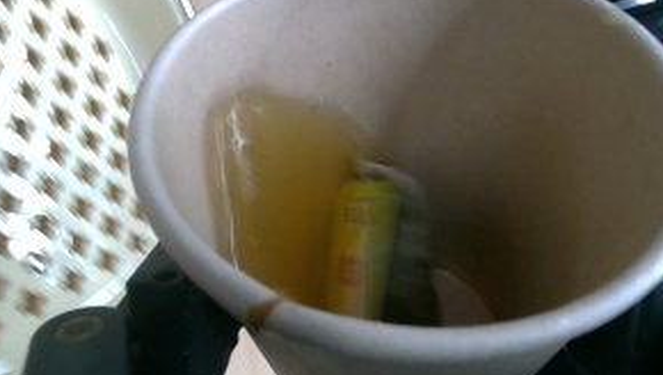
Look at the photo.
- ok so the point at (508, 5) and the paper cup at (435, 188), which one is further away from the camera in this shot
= paper cup at (435, 188)
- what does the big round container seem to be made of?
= paper or thin card
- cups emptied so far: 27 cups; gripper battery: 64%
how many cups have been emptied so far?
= 27 cups
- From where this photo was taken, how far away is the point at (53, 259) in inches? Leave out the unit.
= 5.5
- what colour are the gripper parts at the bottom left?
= black
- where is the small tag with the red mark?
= it's inside the cup, next to the tea-coloured liquid.
